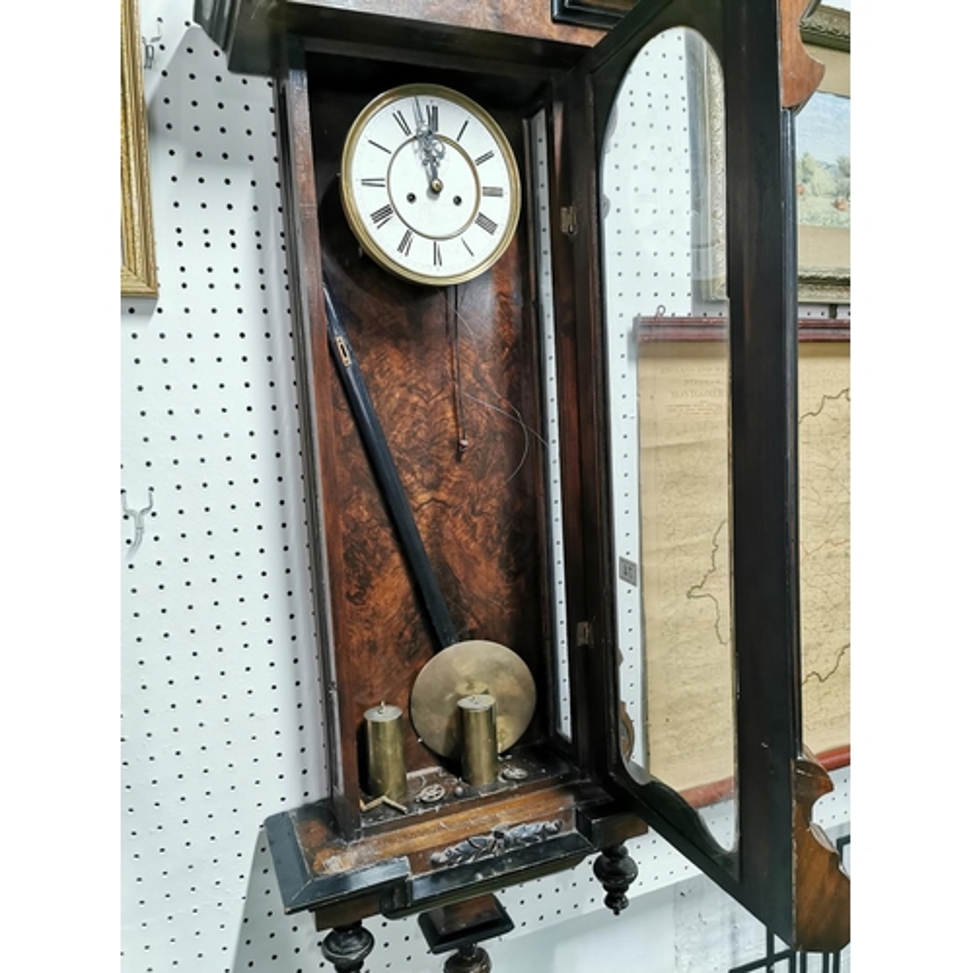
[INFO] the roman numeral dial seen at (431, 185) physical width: 168 millimetres
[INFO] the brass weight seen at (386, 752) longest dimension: 93 millimetres
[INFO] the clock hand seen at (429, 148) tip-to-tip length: 93 millimetres
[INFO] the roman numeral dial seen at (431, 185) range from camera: 930 millimetres
